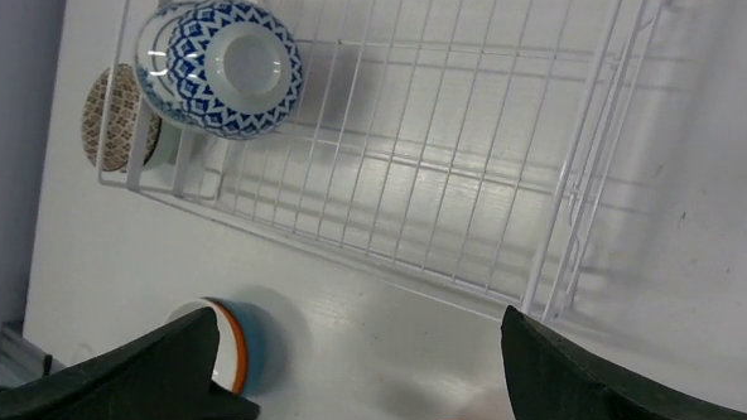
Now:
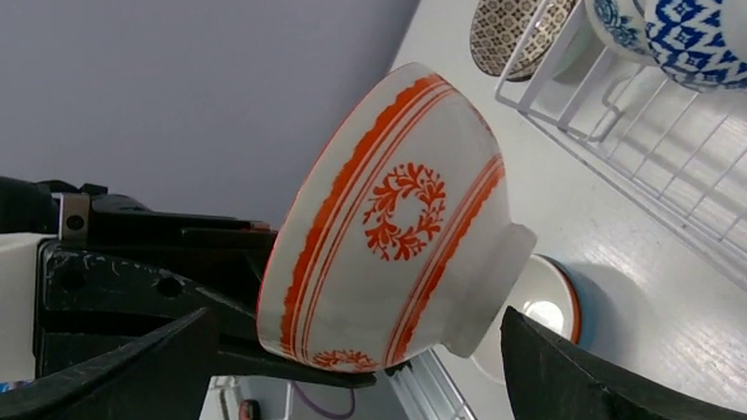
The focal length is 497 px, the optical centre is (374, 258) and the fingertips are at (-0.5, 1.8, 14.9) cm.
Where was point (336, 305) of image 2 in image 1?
out of view
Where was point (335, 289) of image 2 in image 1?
out of view
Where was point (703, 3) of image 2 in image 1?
[197, 81]
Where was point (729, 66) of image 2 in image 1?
[235, 117]
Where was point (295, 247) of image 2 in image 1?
out of view
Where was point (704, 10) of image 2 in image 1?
[200, 86]
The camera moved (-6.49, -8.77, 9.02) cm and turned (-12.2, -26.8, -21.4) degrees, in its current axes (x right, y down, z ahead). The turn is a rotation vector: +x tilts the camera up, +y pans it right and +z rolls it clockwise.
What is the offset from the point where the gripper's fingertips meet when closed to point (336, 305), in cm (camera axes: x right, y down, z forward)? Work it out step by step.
Match in image 1: out of view, so can't triangulate
Estimated depth ≈ 13.6 cm
Right of the camera = (x − centre x) × depth / focal length = (336 − 374) × 13.6 / 497 = -1.0 cm
Down from the camera = (y − centre y) × depth / focal length = (305 − 258) × 13.6 / 497 = 1.3 cm
From the fingertips = (right, down, depth) − fingertips = (-1.0, 1.3, 13.6) − (-0.5, 1.8, 14.9) = (-0.5, -0.5, -1.3) cm
If I closed now, would that point be between the fingertips? maybe
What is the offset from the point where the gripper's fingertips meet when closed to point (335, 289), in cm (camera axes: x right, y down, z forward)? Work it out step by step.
Match in image 1: out of view, so can't triangulate
Estimated depth ≈ 13.3 cm
Right of the camera = (x − centre x) × depth / focal length = (335 − 374) × 13.3 / 497 = -1.0 cm
Down from the camera = (y − centre y) × depth / focal length = (289 − 258) × 13.3 / 497 = 0.8 cm
From the fingertips = (right, down, depth) − fingertips = (-1.0, 0.8, 13.3) − (-0.5, 1.8, 14.9) = (-0.5, -1.0, -1.6) cm
If I closed now, would that point be between the fingertips? no
